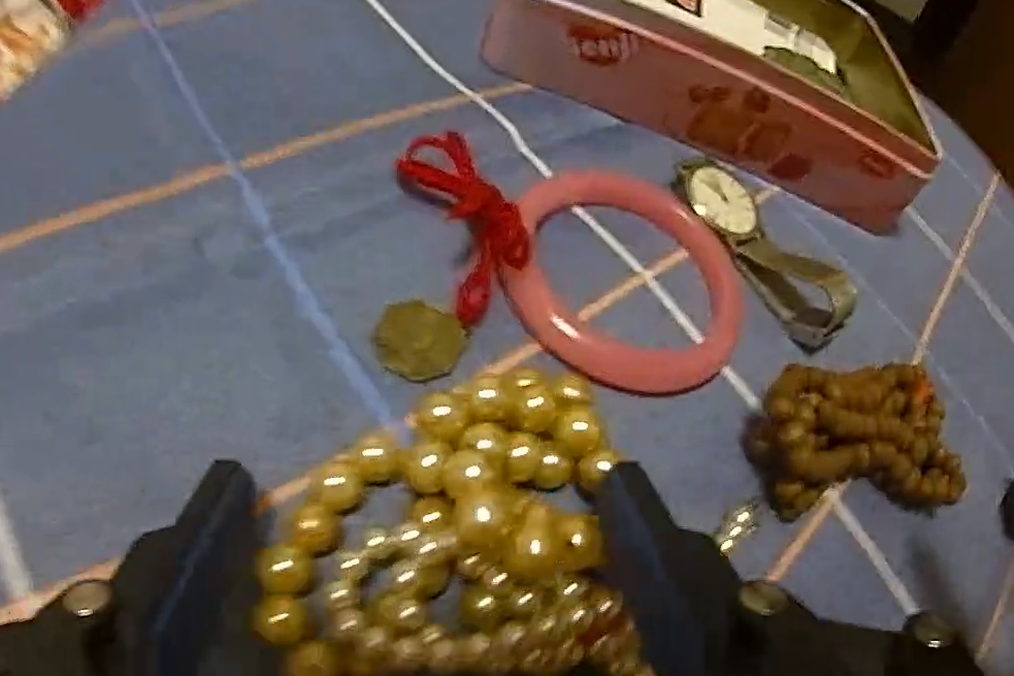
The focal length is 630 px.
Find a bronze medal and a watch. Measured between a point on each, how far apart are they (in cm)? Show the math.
Bronze medal: at (420, 338), depth ≈ 15.7 cm
Watch: at (724, 205), depth ≈ 19.7 cm
Difference across the image ≈ 11.3 cm
Depth difference = 19.7 − 15.7 = 4.0 cm
Distance = √(difference across the image² + depth difference²) = √(11.3² + 4.0²) = 12.0 cm
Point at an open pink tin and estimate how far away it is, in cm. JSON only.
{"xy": [707, 102], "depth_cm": 21.0}
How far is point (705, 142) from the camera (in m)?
0.224
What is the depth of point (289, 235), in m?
0.166
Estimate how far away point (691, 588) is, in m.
0.077
